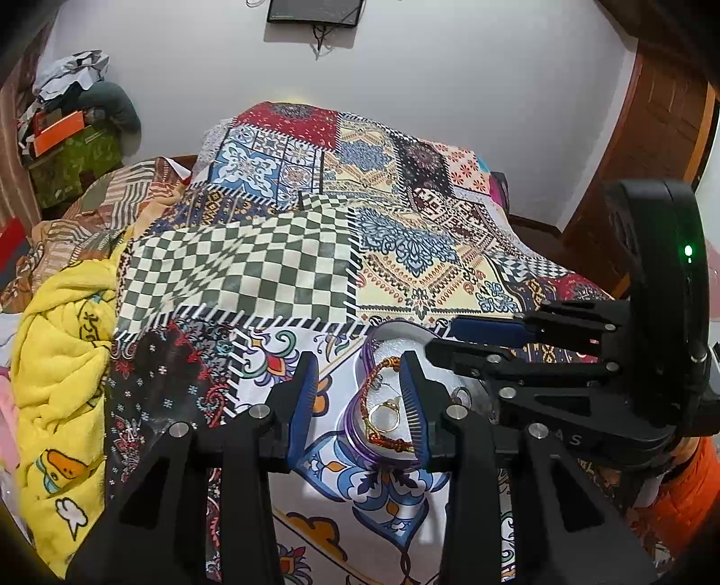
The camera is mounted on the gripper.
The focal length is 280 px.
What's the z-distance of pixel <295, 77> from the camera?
The distance between the lens and pixel <295, 77> is 99 cm.

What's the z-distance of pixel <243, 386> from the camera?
The depth of pixel <243, 386> is 16 cm.

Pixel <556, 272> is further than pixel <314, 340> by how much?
The range offset of pixel <556, 272> beyond pixel <314, 340> is 19 cm.

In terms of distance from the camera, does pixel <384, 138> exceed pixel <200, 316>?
yes

